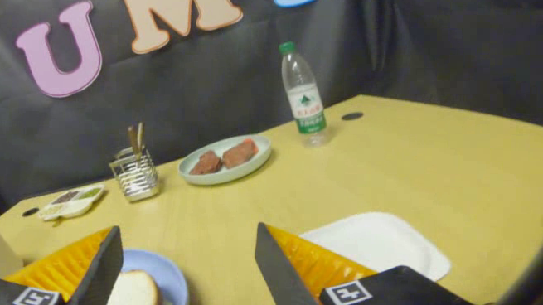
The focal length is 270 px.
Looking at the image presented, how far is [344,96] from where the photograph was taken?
0.883 metres

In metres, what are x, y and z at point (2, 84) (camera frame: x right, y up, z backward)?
(-0.909, 0.252, -0.567)

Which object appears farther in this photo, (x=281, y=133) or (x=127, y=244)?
(x=281, y=133)

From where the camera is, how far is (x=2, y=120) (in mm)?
597

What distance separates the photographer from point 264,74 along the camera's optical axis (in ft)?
2.694

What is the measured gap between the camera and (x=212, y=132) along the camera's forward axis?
830 millimetres

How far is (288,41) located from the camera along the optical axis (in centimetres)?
80.7

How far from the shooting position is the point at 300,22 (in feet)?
2.622

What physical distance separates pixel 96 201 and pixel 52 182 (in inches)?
15.95

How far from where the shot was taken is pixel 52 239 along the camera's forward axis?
14.73 inches

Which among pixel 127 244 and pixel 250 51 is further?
pixel 250 51

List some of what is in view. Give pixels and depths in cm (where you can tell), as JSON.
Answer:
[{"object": "desk", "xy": [235, 205], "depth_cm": 41.5}, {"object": "bread slice", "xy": [128, 303]}, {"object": "blue plate", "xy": [175, 280], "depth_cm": 23.6}, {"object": "white tray", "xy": [384, 239], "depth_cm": 24.3}]

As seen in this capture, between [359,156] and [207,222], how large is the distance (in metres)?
0.279

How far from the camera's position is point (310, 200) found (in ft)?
1.251

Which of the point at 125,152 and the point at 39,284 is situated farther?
the point at 125,152

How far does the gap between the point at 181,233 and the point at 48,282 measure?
1.024 ft

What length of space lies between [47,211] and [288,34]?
902 mm

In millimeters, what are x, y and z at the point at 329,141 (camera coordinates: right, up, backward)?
(122, 24, -560)
